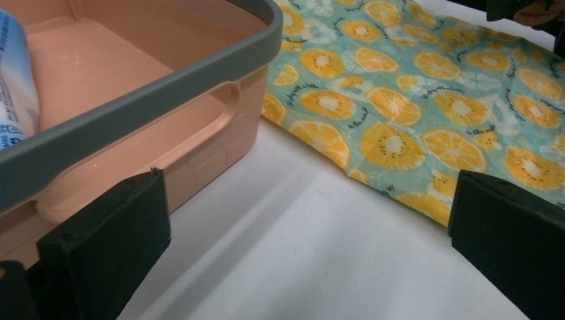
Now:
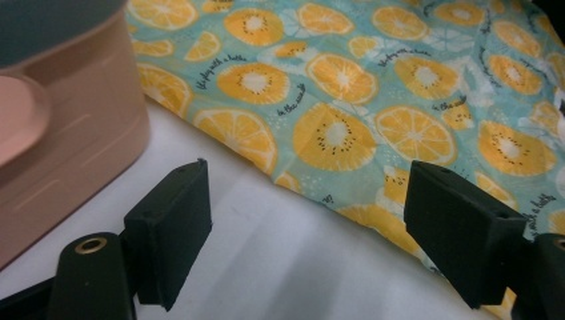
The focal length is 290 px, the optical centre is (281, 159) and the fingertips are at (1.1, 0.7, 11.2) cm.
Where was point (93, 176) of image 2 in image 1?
[229, 158]
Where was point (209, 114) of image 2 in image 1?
[301, 123]
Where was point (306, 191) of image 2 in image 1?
[373, 182]
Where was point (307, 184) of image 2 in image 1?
[374, 177]
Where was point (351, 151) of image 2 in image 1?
[406, 156]
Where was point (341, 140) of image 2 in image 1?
[398, 148]
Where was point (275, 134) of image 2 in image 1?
[347, 141]
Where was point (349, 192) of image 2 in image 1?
[407, 184]
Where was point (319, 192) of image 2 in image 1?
[383, 183]
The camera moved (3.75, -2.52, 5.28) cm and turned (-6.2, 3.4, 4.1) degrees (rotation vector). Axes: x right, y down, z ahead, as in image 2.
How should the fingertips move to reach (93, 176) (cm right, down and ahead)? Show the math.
Same point in image 1: (229, 158)
Lens distortion: small
Corrected for the turn = (229, 158) rotated by (6.2, -3.4, -4.1) degrees = (210, 131)
Parallax in x = 210 − 93 = 117 px
Pixels from centre = 210 − 281 = -71 px
Depth = (focal length × move right − pixels from centre × move ahead) / parallax = (290 × 3.75 − (-71) × 5.28) / 117 = (1087.5 − (-374.88)) / 117 = 1462.38 / 117 = 12.5 cm
Right of the camera = (x − centre x) × depth / focal length = (93 − 281) × 12.5 / 290 = -8.1 cm
Down from the camera = (y − centre y) × depth / focal length = (176 − 159) × 12.5 / 290 = 0.7 cm
From the fingertips = (right, down, depth) − fingertips = (-8.1, 0.7, 12.5) − (1.1, 0.7, 11.2) = (-9.2, 0.0, 1.3) cm
Would the fingertips close on that exact spot? no
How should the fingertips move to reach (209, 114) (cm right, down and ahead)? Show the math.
Same point in image 1: (301, 123)
Lens distortion: small
Corrected for the turn = (301, 123) rotated by (6.2, -3.4, -4.1) degrees = (280, 90)
Parallax in x = 280 − 209 = 71 px
Pixels from centre = 280 − 281 = -1 px
Depth = (focal length × move right − pixels from centre × move ahead) / parallax = (290 × 3.75 − (-1) × 5.28) / 71 = (1087.5 − (-5.28)) / 71 = 1092.78 / 71 = 15.4 cm
Right of the camera = (x − centre x) × depth / focal length = (209 − 281) × 15.4 / 290 = -3.8 cm
Down from the camera = (y − centre y) × depth / focal length = (114 − 159) × 15.4 / 290 = -2.4 cm
From the fingertips = (right, down, depth) − fingertips = (-3.8, -2.4, 15.4) − (1.1, 0.7, 11.2) = (-4.9, -3.1, 4.2) cm
Would the fingertips close on that exact spot? no
